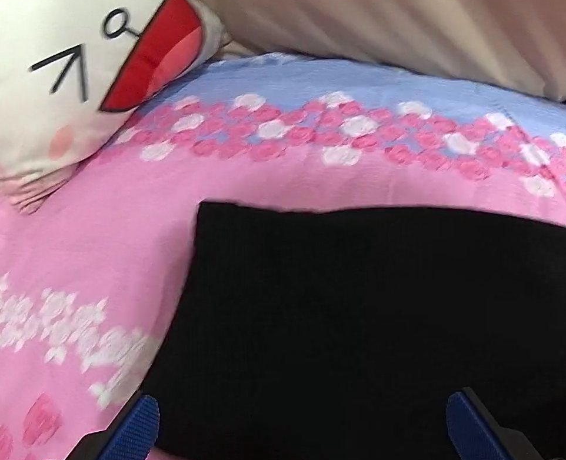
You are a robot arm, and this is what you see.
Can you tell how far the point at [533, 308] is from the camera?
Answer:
7.4 inches
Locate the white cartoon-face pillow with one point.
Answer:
[66, 52]
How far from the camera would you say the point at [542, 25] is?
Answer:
10.7 inches
